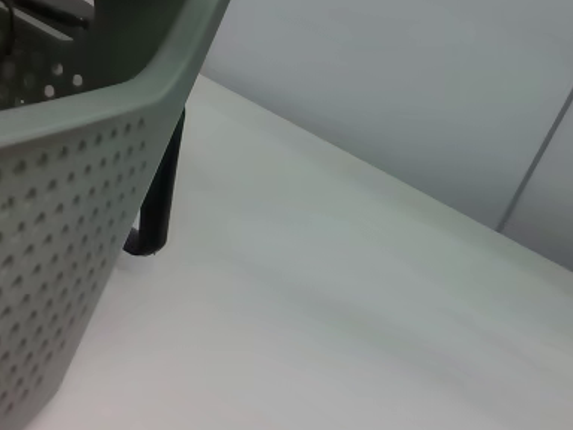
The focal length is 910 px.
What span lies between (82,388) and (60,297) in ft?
0.328

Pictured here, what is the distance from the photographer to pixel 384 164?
90.1 cm

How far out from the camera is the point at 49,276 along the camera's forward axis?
279 millimetres

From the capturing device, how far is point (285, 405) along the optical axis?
44.1 cm

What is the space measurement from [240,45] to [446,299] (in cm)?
38.6

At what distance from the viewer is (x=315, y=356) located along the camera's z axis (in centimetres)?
49.5

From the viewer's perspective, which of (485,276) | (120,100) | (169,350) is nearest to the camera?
(120,100)

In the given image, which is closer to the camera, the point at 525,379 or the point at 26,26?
the point at 26,26

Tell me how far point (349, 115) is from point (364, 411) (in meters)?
0.477

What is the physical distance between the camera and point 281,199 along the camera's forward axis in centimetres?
68.7

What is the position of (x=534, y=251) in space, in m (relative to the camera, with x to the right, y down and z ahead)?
(0.243, 0.036, 0.881)

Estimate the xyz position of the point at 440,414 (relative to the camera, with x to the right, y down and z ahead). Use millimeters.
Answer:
(84, 108, 493)

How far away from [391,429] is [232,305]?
0.366ft

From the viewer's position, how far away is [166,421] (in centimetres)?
39.3

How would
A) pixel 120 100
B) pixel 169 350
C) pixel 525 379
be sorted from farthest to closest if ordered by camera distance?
pixel 525 379
pixel 169 350
pixel 120 100

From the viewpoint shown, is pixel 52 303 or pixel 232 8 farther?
pixel 232 8

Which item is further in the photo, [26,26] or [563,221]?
[563,221]

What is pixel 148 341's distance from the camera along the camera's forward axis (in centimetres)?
44.2

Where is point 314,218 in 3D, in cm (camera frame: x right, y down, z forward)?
(2.1, 0.3, 68.0)

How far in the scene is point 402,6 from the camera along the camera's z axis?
2.797 ft

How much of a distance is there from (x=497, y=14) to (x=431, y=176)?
16.9cm

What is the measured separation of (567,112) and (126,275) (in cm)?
50.8

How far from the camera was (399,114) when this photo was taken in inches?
34.76
